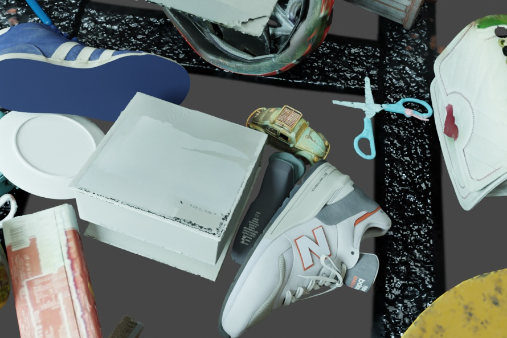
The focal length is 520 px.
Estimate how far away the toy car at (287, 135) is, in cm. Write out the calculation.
Edge pixels: (253, 111), (327, 155)
Physical size parallel to the image plane ≈ 10.7 cm
Size in pixels = √((327 - 253)² + (155 - 111)²) = 86 px
Distance from the camera = focal length × physical size / size in pixels = 520 × 10.7 / 86 = 64.7 cm
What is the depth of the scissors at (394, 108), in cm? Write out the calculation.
Edge pixels: (355, 152), (426, 102)
Physical size parallel to the image plane ≈ 11.5 cm
Size in pixels = √((426 - 355)² + (152 - 102)²) = 87 px
Distance from the camera = focal length × physical size / size in pixels = 520 × 11.5 / 87 = 68.7 cm
